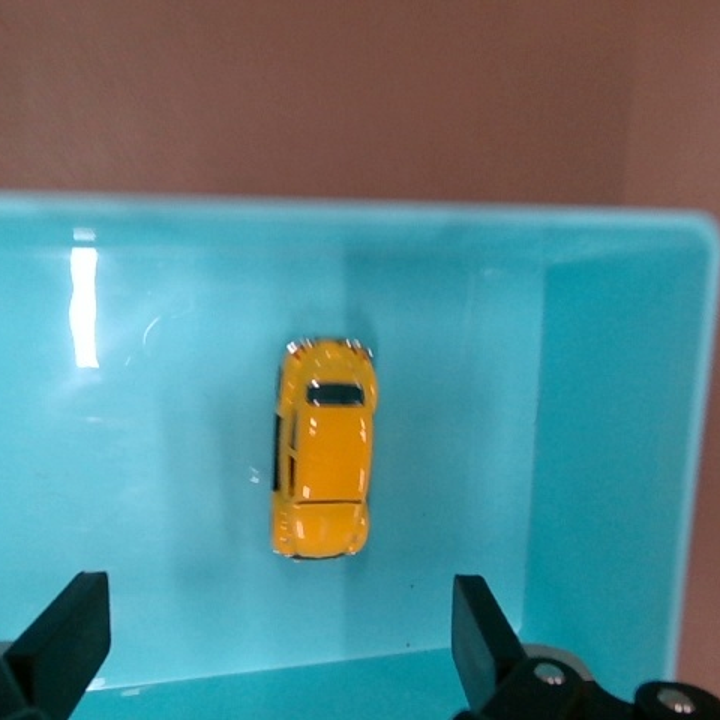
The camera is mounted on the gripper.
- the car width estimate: 4.1 centimetres.
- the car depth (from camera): 24.1 centimetres.
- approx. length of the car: 9.4 centimetres.
